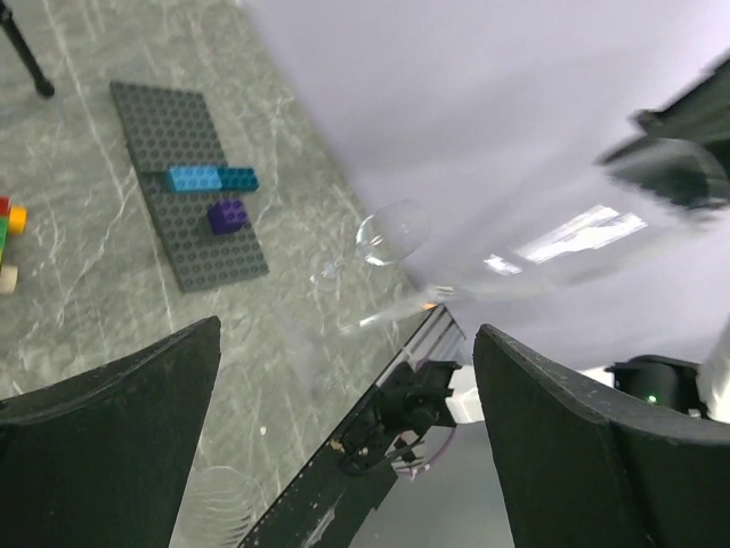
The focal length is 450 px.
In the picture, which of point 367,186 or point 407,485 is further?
point 367,186

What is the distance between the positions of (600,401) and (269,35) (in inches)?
36.48

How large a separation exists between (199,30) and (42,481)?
818 mm

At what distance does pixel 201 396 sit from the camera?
0.132 meters

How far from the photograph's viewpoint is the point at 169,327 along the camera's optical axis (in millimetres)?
522

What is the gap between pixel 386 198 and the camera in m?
0.868

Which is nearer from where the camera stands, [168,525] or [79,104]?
[168,525]

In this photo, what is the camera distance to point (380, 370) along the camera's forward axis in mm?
732

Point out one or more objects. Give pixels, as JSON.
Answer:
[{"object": "held glass", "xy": [536, 271]}]

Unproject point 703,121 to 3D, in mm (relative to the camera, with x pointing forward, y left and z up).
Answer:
(224, -172, 79)

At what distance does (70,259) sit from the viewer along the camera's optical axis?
0.476 m

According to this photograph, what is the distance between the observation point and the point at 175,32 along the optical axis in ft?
2.259

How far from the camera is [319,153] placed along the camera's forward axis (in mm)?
825

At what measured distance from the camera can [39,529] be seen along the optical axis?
7.1 cm

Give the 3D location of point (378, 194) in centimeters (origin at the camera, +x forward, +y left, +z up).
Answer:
(87.4, -2.9, 16.0)

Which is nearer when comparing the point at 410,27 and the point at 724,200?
the point at 724,200

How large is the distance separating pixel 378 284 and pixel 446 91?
1.126ft

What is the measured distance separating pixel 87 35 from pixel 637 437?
0.742 metres
